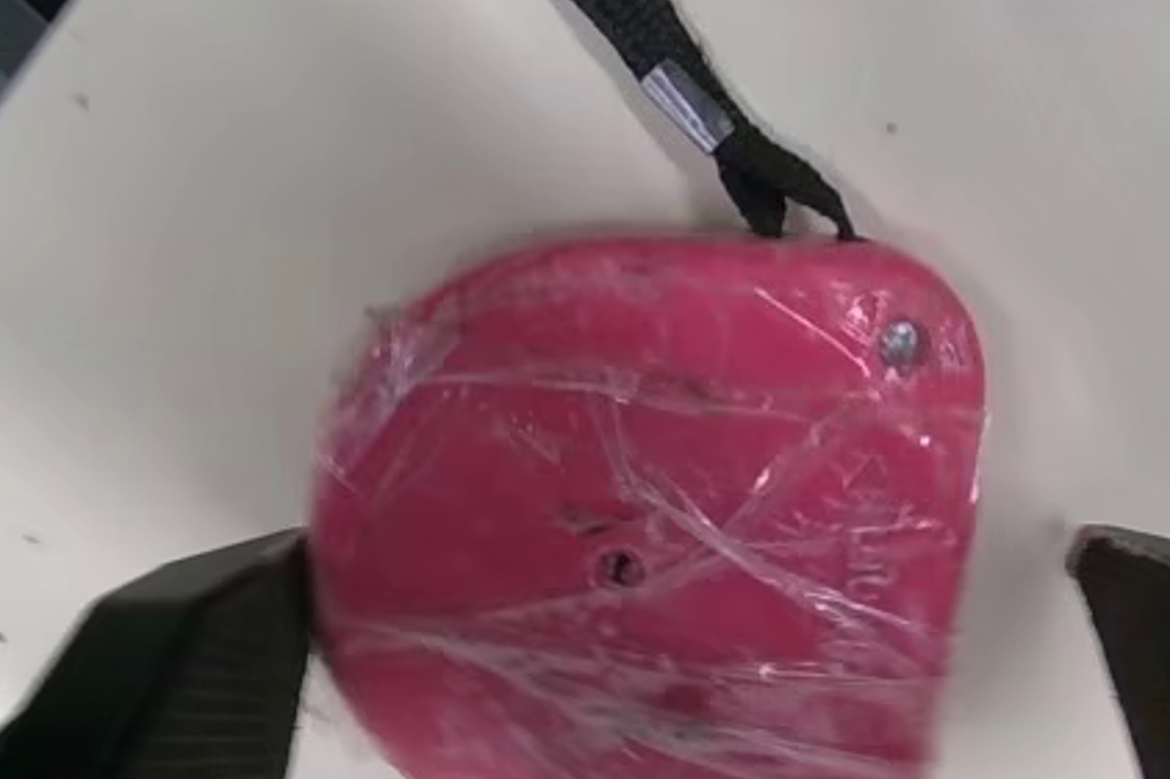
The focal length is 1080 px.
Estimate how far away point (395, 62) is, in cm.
8.9
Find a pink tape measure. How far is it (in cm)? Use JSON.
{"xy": [650, 555], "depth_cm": 8.6}
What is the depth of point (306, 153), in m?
0.092
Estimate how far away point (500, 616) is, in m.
0.089
